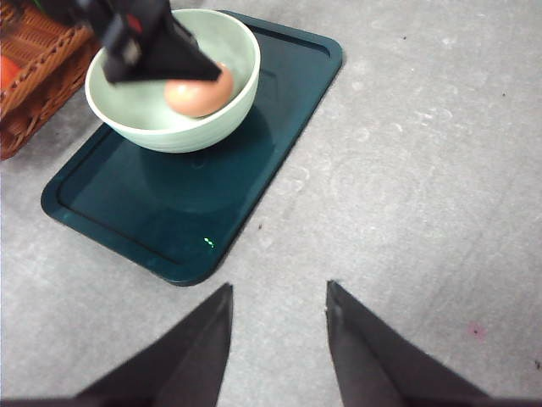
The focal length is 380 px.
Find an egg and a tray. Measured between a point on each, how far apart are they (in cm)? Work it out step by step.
Egg: at (192, 97), depth ≈ 29.4 cm
Tray: at (170, 212), depth ≈ 29.8 cm
Offset in the image plane ≈ 9.0 cm
Depth offset = 29.8 − 29.4 = 0.4 cm
Total distance = √(offset in the image plane² + depth offset²) = √(9.0² + 0.4²) = 9.0 cm
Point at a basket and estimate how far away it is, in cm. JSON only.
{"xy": [53, 54], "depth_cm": 31.1}
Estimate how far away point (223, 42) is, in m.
0.328
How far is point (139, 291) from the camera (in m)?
0.272
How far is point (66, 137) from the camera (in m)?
0.349
